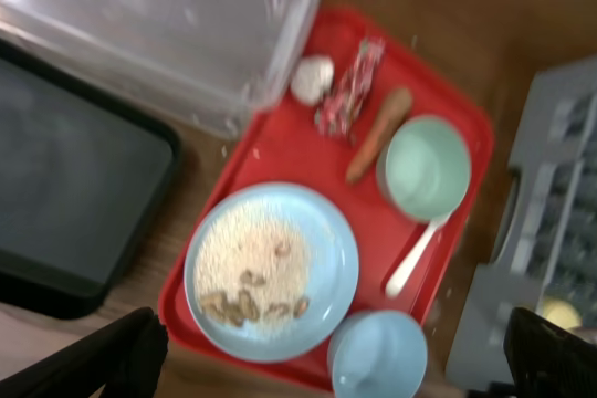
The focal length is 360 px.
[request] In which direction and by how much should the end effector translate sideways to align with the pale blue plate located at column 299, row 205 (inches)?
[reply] I'd say 1.6 in to the left.
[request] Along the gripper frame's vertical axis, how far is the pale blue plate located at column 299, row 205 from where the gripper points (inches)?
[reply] It's 4.1 in down.
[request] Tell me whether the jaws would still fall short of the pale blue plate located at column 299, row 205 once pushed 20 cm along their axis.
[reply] yep
